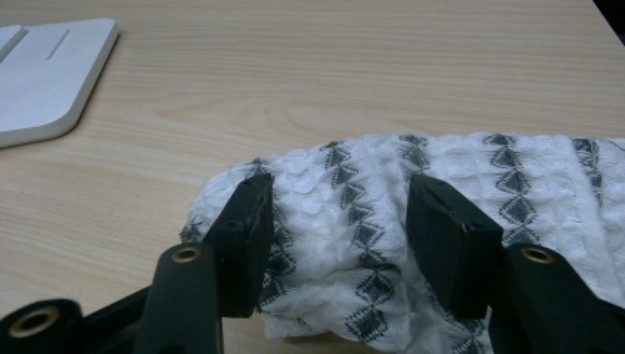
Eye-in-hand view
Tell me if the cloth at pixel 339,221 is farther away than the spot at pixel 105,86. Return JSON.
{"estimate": false}

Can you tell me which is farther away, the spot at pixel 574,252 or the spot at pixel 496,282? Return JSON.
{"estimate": "spot at pixel 574,252"}

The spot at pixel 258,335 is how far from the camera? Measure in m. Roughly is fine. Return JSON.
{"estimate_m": 0.12}

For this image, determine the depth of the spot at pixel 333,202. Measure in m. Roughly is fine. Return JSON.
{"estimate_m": 0.10}

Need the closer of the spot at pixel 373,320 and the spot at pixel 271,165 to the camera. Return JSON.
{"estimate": "spot at pixel 373,320"}

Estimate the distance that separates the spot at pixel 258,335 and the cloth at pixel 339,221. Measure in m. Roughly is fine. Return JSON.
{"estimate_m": 0.06}

